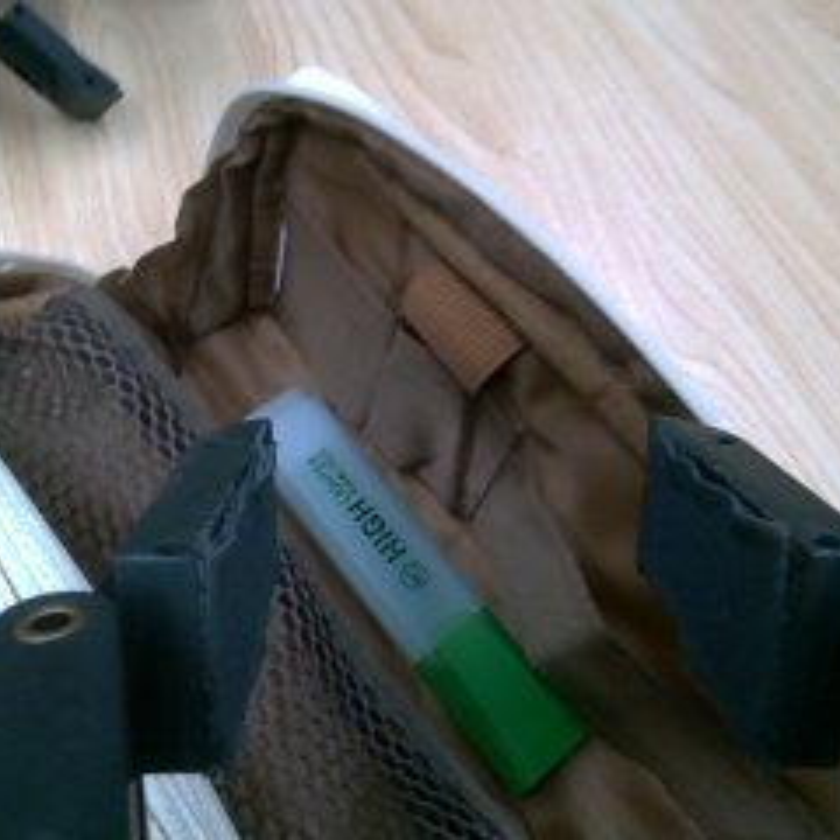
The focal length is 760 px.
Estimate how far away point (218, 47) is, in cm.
29.2
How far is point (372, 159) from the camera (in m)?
0.151
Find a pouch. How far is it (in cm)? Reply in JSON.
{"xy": [351, 281], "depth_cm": 17.7}
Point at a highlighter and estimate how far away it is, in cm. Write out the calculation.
Location: (512, 712)
Opposite edges: (265, 408), (554, 768)
Span in pixels = √((554 − 265)² + (768 − 408)²) = 462 px
Real span ≈ 11.9 cm
Depth = focal length × real span / span in pixels = 760 × 11.9 / 462 = 19.6 cm
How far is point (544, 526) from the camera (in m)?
0.164
